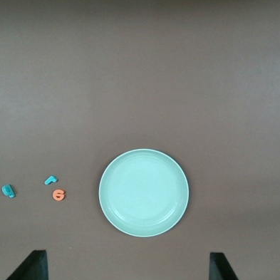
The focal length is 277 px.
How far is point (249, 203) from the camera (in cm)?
63.5
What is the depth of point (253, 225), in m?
0.640
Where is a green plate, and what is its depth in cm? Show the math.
Position in the image: (144, 192)
Endpoints: (98, 193), (189, 193)
Size in pixels = 189 - 98 = 91 px
Real size: about 20.1 cm
Distance = focal length * real size / size in pixels = 277 * 20.1 / 91 = 61.2 cm
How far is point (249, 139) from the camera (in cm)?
61.9
